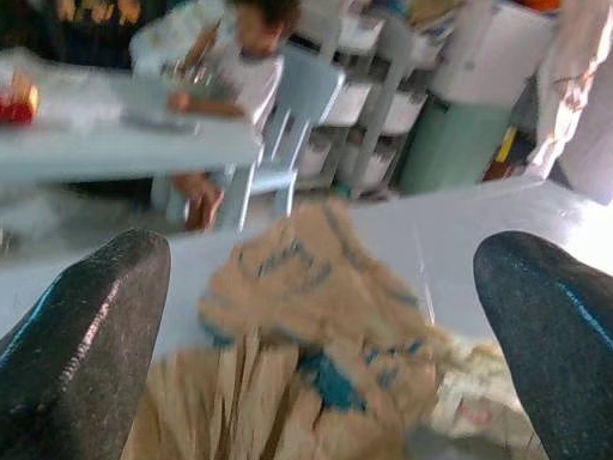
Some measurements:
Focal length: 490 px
What distance separates pixel column 115, row 447 from the camera (centimetres)?
=> about 7.3 centimeters
Tell me the distance between pixel column 248, row 333 and pixel column 248, row 412. Measure in centimetres.
=> about 4.0 centimeters
Camera distance of pixel column 151, row 258 (centimetres)?
=> about 8.9 centimeters
For pixel column 248, row 333 and pixel column 20, row 85, whose distance to the camera is larger?
=> pixel column 20, row 85
What is the direct line distance between pixel column 151, row 258 and pixel column 334, row 459 (centimetres)?
=> about 12.1 centimeters
How far does the camera sit from pixel column 248, row 412 (centimetres)?
=> about 18.4 centimeters
